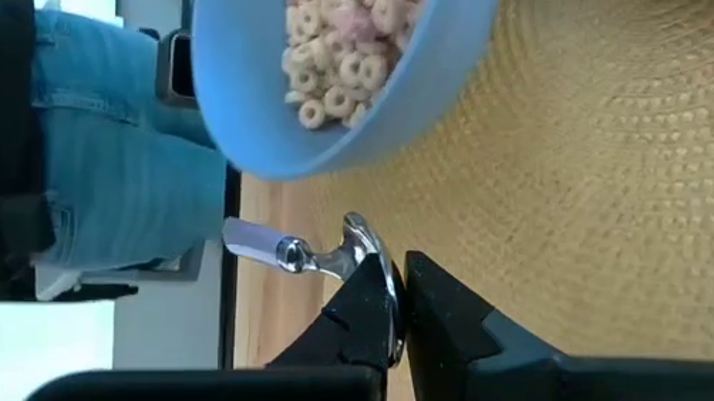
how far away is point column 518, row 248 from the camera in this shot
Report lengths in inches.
7.1 in
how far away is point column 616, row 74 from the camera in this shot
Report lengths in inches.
6.2 in
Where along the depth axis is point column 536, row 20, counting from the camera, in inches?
7.0 in
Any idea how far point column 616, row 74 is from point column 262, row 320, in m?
0.248 m
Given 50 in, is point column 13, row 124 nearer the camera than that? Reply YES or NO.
YES
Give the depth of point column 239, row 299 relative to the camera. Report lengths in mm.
330 mm
